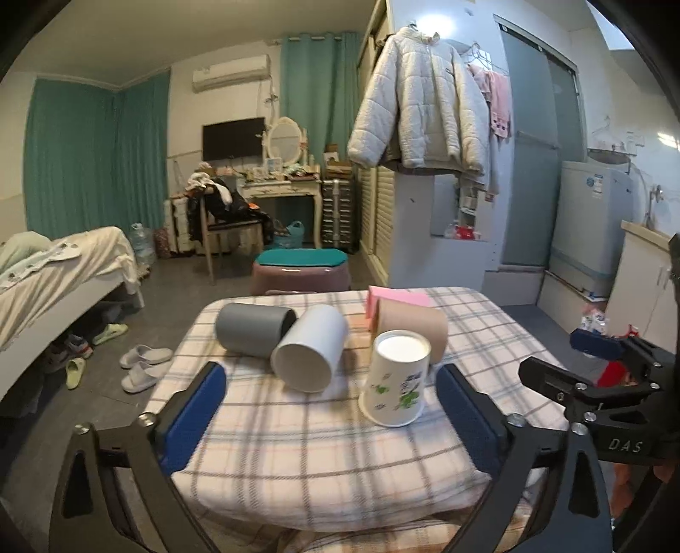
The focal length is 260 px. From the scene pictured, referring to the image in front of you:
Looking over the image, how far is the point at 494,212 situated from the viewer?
125.1 cm

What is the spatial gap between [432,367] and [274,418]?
0.21 meters

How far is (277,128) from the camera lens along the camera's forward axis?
227.9 cm

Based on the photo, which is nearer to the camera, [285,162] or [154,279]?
[154,279]

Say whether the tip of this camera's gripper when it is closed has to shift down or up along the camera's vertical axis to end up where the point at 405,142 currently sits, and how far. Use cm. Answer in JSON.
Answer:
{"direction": "up", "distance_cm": 63.1}

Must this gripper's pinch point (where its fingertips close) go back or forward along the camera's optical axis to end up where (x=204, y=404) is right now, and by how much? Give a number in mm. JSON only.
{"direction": "back", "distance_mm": 45}

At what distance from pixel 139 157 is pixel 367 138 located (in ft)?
10.58

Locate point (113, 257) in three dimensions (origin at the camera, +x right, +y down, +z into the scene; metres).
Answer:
(-1.320, -0.204, 1.177)

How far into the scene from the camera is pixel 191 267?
225.8 cm

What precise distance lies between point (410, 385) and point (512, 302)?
5.789 ft

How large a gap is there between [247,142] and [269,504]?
9.607 ft

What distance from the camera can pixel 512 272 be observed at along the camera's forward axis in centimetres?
141.7

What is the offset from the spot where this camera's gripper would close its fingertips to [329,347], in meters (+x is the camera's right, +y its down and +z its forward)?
(-0.001, 0.026, 0.149)

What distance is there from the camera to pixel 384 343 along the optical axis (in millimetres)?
244

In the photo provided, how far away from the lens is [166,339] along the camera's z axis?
1.20m

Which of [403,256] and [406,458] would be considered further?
[403,256]

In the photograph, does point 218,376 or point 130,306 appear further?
point 130,306

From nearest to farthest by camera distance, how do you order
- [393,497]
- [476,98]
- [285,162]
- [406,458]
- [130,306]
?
1. [393,497]
2. [406,458]
3. [476,98]
4. [130,306]
5. [285,162]

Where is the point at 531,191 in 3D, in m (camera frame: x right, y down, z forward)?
(1.282, -0.640, 1.214)

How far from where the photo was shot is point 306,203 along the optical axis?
250.8 cm

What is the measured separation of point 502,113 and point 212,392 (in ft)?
5.28

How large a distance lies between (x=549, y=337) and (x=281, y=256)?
158.2cm

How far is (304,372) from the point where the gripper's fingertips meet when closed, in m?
0.16

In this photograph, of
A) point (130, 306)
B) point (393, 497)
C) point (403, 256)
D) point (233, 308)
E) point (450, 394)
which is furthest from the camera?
point (130, 306)

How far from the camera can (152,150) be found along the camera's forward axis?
2366mm

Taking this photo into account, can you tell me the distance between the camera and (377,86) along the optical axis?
810 mm

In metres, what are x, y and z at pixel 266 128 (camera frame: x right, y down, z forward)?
(-0.672, -1.708, 2.308)
